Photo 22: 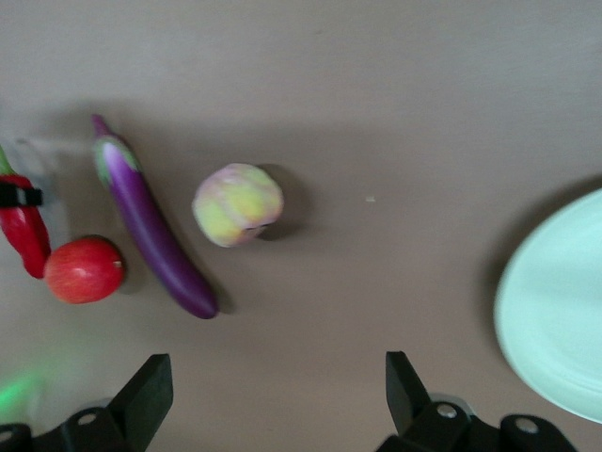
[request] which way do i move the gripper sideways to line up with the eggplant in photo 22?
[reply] left
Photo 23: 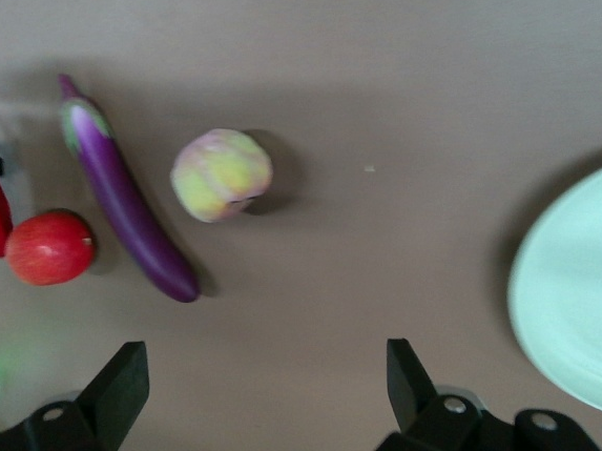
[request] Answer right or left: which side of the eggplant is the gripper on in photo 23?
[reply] right
